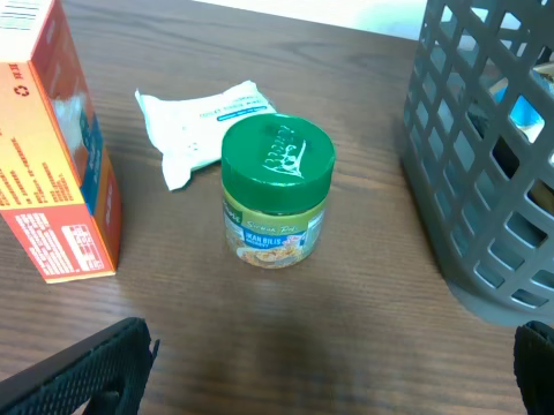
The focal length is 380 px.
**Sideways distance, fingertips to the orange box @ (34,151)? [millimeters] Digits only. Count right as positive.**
-129

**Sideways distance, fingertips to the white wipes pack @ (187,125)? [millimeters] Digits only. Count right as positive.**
-112

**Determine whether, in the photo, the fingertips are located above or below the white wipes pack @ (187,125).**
below

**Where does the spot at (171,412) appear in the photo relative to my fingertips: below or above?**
below

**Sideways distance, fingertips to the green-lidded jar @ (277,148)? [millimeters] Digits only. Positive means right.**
-31

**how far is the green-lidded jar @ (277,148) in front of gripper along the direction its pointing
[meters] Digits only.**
0.137

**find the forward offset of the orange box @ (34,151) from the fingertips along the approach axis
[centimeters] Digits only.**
8.4

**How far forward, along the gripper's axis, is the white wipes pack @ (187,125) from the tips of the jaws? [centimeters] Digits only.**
21.6

